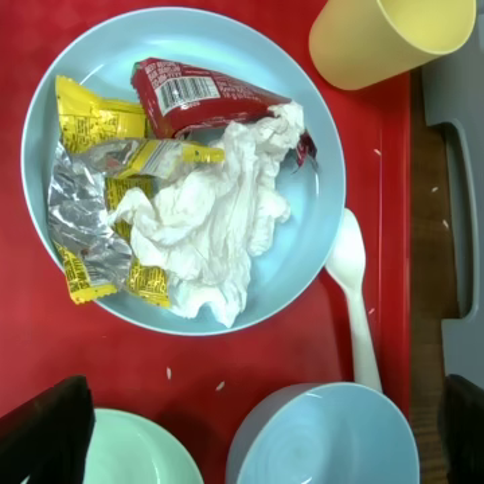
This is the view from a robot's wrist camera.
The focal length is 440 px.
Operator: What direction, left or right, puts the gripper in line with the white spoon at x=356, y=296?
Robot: It's right for the white spoon at x=356, y=296.
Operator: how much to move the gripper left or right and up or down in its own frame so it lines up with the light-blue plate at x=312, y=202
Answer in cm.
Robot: Go 2.9cm to the right and 3.1cm down.
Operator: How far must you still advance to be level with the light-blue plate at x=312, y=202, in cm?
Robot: Approx. 20.1cm.
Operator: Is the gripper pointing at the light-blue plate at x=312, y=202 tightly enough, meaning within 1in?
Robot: No
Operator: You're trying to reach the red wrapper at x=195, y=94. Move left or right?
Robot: Left!
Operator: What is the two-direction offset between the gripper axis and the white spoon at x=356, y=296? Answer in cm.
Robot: In the gripper's frame, pointing the fingers straight at the white spoon at x=356, y=296 calls for a shift of 5.9cm to the right and 8.8cm down.
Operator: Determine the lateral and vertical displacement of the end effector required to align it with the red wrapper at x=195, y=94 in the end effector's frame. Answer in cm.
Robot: It's 3.7cm to the left and 4.2cm up in the gripper's frame.
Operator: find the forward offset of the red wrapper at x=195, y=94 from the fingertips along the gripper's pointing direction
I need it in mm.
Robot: Close to 164mm.
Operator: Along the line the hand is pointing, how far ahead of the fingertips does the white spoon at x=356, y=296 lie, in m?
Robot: 0.175m in the pointing direction.
